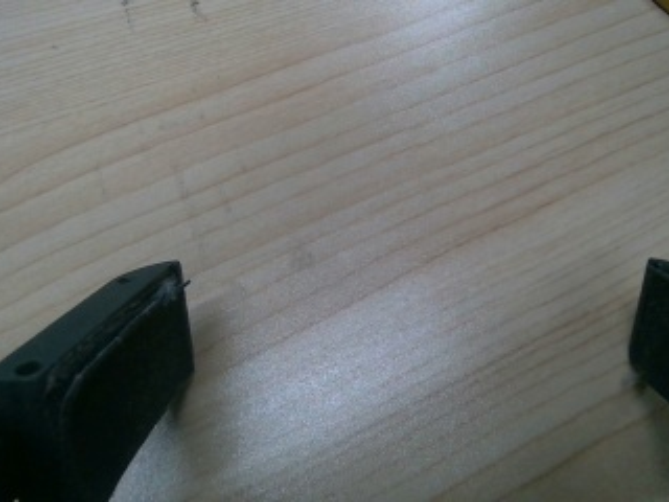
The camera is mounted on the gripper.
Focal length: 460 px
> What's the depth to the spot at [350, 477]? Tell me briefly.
Looks like 93 millimetres.
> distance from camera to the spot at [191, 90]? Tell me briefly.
138 millimetres from the camera.
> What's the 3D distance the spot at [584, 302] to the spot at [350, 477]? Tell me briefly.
roughly 67 millimetres
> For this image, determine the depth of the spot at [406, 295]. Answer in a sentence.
It's 108 millimetres away.
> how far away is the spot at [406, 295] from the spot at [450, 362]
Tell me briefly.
Roughly 18 millimetres in a straight line.
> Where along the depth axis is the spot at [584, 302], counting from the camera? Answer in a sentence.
I'd estimate 105 millimetres.
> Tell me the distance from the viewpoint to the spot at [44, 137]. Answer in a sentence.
The spot at [44, 137] sits about 133 millimetres away.
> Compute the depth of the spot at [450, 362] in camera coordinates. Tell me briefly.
Maybe 101 millimetres.
